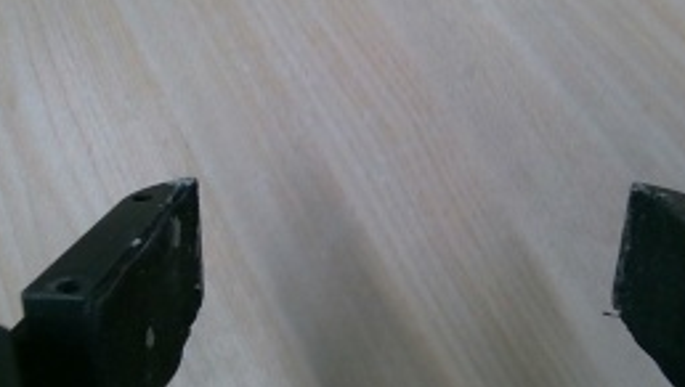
From the lens, the point at column 181, row 117 is about 14.9 centimeters away.
Depth comparison of the point at column 88, row 290 and the point at column 548, row 1: the farther is the point at column 548, row 1.
The point at column 548, row 1 and the point at column 569, row 30 are 0.9 centimeters apart.
The point at column 75, row 213 sits 14.7 centimeters from the camera.
The distance from the camera to the point at column 221, row 245 is 14.2 centimeters.
